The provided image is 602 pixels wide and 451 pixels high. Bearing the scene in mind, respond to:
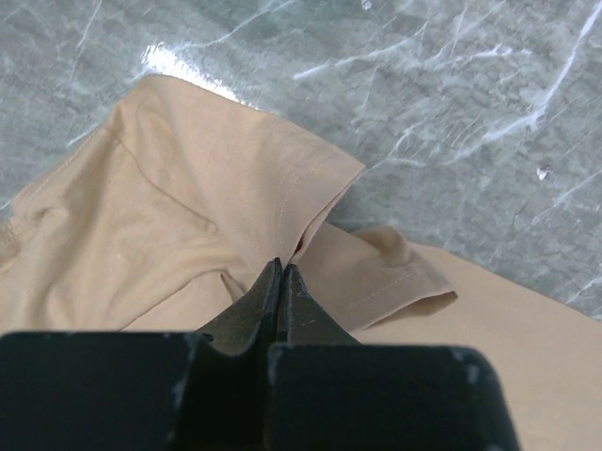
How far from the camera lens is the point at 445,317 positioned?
0.28m

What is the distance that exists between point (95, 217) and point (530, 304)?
32.5 cm

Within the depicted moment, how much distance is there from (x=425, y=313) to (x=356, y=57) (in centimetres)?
18.7

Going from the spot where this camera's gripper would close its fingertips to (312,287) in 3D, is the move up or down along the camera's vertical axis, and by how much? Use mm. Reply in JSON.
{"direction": "down", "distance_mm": 21}

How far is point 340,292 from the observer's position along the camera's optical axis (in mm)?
246

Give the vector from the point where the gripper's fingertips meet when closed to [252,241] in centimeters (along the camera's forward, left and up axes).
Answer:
(5.9, 2.1, 1.0)

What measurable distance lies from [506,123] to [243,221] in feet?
0.66

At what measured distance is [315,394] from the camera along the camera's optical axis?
0.03 meters

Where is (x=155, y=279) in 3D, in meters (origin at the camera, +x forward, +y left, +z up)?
(0.239, 0.094, -0.034)

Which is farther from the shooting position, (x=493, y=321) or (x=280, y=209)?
(x=493, y=321)

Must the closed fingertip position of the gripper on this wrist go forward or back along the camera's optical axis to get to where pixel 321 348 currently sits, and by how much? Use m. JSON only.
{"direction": "back", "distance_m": 0.116}

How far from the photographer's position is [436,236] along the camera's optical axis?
0.27 metres

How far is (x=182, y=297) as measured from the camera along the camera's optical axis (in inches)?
9.58

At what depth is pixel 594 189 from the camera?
0.28 m

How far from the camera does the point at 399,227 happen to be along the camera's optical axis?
266 mm

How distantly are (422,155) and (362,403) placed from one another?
251mm

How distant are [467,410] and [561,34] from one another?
12.61 inches

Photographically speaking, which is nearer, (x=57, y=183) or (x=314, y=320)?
(x=314, y=320)

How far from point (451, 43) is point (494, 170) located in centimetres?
9.4

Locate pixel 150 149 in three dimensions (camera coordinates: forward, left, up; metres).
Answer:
(0.229, 0.093, 0.049)

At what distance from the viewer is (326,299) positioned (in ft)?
0.80

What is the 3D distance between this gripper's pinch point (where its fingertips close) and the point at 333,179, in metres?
0.06

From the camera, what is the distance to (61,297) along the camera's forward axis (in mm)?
238

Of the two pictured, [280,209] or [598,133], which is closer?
[280,209]

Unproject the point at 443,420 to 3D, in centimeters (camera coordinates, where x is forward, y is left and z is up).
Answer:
(2.9, -1.1, -1.5)

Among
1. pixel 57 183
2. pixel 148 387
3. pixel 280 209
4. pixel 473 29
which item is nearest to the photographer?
pixel 148 387

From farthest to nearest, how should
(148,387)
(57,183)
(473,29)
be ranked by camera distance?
(473,29) > (57,183) > (148,387)
